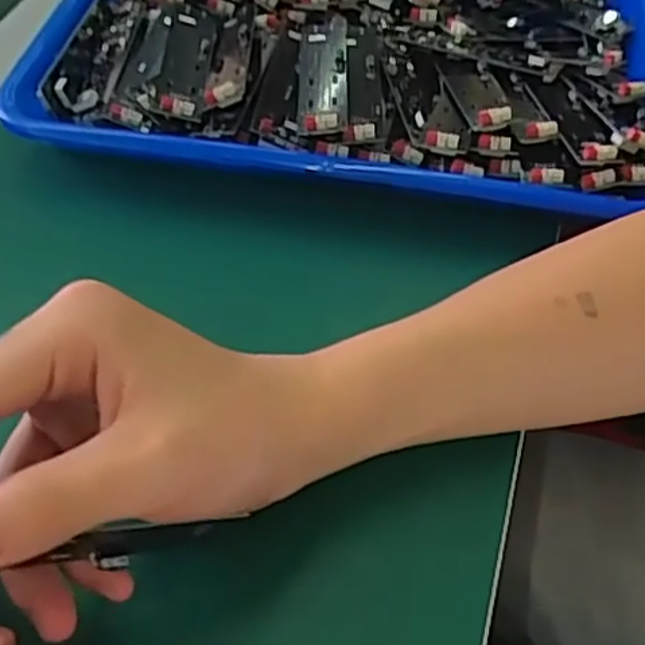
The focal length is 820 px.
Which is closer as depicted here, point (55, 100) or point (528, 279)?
point (528, 279)

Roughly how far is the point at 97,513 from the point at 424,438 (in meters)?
0.12

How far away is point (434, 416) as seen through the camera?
0.939 ft

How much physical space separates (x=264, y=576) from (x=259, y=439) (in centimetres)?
7.3

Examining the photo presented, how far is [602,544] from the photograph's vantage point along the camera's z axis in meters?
0.45

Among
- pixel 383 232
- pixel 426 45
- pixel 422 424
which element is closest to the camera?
pixel 422 424

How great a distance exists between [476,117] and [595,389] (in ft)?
0.50

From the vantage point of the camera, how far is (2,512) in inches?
8.42

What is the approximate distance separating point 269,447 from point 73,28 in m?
0.31

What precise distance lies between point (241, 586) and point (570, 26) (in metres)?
0.37

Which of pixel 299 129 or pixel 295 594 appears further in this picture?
pixel 299 129

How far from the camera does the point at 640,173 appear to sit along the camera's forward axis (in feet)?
1.22

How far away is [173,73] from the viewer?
41.8 cm

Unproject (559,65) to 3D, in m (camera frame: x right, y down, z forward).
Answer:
(0.125, -0.136, 0.419)

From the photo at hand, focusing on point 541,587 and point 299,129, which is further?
point 541,587

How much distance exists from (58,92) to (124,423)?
252 millimetres

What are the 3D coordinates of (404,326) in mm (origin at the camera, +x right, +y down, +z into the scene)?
(30, 2, 296)

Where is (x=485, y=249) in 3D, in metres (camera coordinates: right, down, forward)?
(0.078, -0.035, 0.385)

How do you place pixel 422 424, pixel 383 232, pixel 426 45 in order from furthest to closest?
1. pixel 426 45
2. pixel 383 232
3. pixel 422 424

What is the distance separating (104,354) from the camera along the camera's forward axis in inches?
9.27

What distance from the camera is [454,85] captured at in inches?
16.73

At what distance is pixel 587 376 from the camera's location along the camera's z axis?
299 mm

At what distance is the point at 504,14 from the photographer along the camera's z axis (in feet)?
1.59
